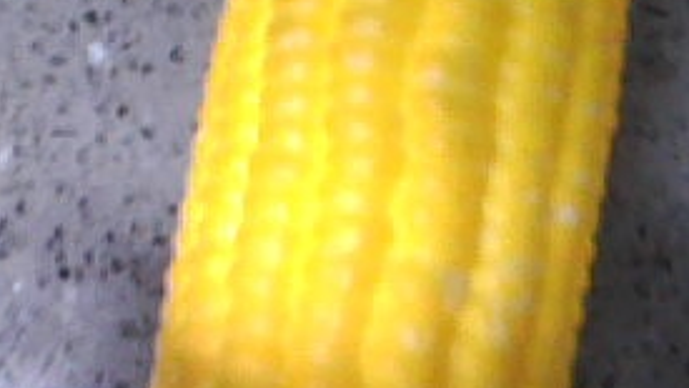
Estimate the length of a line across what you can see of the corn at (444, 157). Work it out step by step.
Physical size ≈ 4.8 cm
Opposite edges: (199, 121), (605, 182)
Size in the image = √((605 − 199)² + (182 − 121)²) = 411 px
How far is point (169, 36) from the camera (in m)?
0.182
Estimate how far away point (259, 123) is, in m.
0.138
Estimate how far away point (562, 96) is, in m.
0.137
